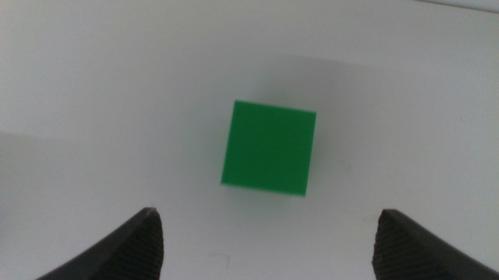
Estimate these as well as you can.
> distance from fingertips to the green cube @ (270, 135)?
~0.107 m.
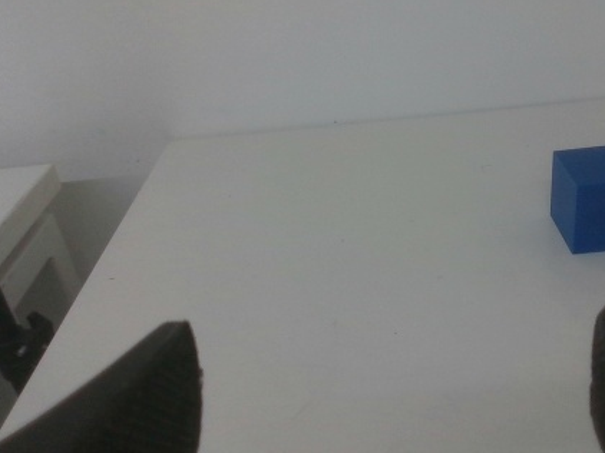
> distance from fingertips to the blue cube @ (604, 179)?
~0.292 m.
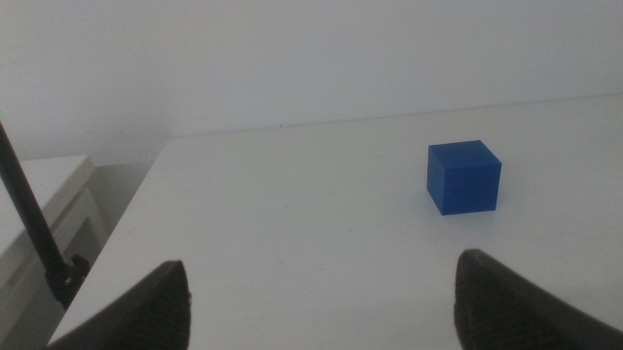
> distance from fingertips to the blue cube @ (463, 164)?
~0.293 m.
